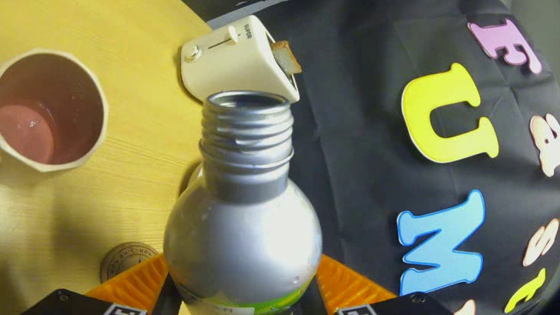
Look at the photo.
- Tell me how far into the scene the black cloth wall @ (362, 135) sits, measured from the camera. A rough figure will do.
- 67 centimetres.
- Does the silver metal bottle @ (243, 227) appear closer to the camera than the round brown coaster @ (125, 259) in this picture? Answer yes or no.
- Yes.
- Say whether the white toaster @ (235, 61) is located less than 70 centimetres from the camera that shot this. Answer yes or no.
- Yes.
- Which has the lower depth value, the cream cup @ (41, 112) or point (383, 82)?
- The cream cup @ (41, 112).
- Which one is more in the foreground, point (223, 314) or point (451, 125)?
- Point (223, 314).
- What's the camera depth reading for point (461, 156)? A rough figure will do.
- 57 centimetres.
